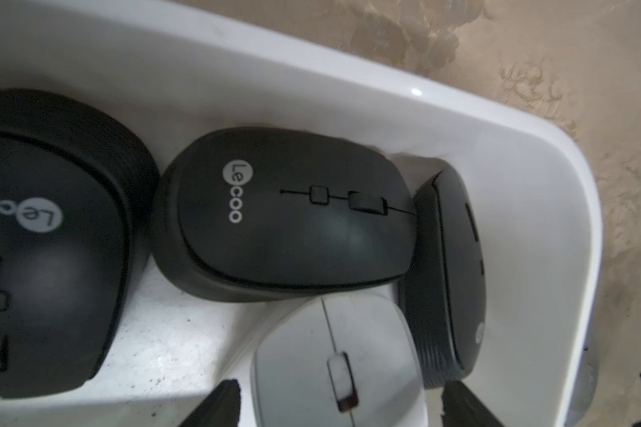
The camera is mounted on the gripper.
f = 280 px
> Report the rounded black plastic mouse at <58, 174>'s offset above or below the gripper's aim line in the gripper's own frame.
The gripper should go 6.8 centimeters up.
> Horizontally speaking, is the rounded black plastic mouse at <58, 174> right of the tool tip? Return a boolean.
False
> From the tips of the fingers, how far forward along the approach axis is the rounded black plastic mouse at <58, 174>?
It's 1.1 centimeters.
